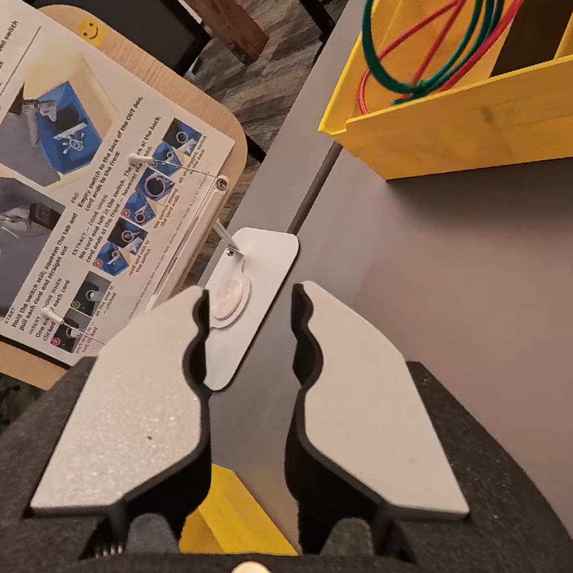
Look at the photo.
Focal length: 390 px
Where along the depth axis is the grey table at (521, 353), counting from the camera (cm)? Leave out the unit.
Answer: 28.4
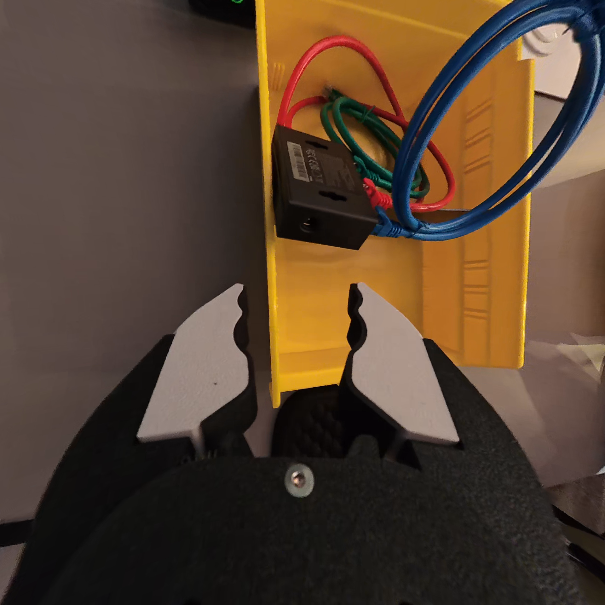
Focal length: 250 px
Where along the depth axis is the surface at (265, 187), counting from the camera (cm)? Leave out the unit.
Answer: 14.9
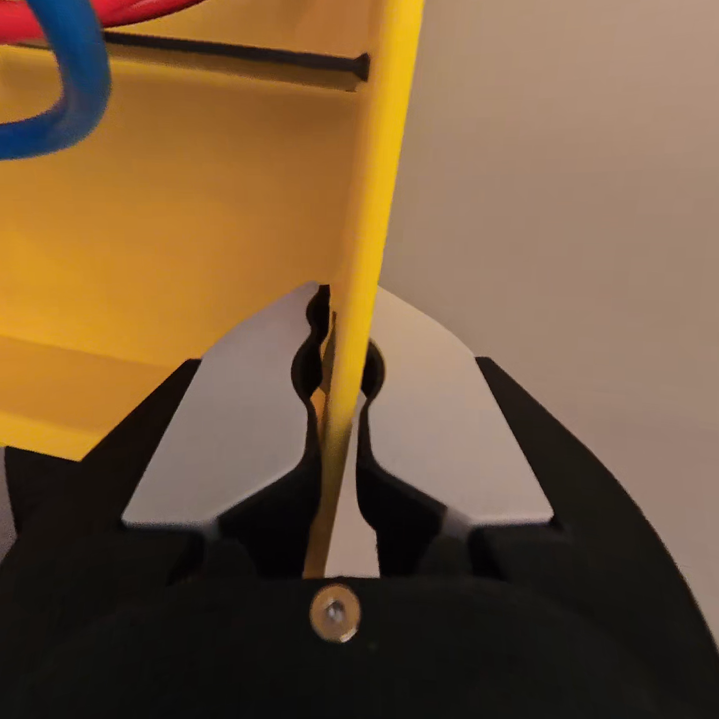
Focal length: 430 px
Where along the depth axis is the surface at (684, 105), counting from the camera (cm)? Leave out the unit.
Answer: 13.6
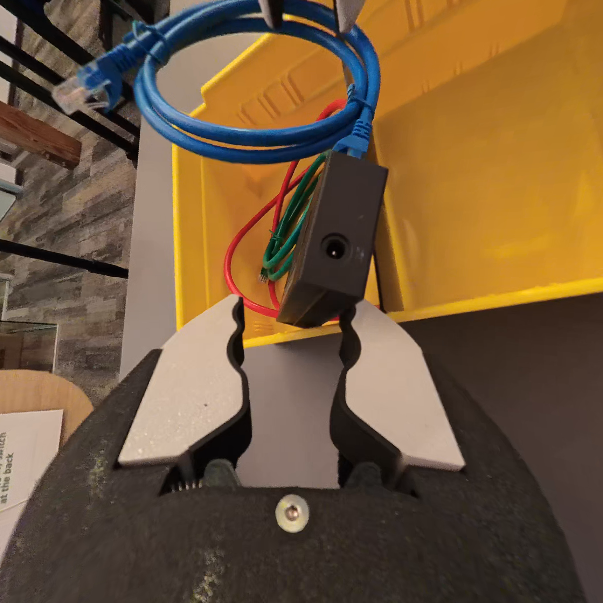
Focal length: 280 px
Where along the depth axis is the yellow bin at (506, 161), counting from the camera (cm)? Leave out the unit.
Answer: 20.9
